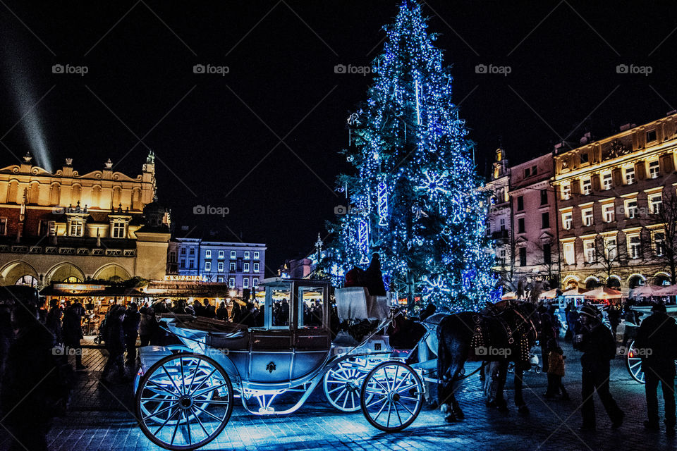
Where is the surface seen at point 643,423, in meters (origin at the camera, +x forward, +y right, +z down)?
(7.57, 4.70, 3.06)

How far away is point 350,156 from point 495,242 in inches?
304

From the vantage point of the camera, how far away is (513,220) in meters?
51.1

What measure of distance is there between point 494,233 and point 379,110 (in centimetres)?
3720

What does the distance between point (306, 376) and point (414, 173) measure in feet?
38.3

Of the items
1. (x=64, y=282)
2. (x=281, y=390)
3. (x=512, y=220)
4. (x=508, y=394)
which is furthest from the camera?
(x=512, y=220)

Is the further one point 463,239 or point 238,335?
point 463,239

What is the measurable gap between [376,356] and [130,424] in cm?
396

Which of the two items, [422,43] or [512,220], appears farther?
[512,220]

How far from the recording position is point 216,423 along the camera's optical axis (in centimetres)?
762

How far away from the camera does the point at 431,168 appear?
17.8 metres

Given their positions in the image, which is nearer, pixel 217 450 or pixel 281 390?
pixel 217 450

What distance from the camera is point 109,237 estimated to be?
57375 mm

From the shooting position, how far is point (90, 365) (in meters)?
15.3

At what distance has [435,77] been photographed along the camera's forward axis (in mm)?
18969

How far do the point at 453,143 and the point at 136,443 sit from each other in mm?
15147

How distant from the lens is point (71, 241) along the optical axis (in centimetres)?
5159

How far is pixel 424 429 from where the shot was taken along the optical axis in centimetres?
724

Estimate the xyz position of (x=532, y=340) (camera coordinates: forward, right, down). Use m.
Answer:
(9.22, 3.63, 2.16)

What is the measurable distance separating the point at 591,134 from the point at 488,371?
41130 millimetres

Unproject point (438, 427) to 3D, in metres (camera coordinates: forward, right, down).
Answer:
(7.37, 1.50, 3.03)

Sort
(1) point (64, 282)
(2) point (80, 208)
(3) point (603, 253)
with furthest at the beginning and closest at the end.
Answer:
(2) point (80, 208)
(3) point (603, 253)
(1) point (64, 282)

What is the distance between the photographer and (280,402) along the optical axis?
9.48 meters
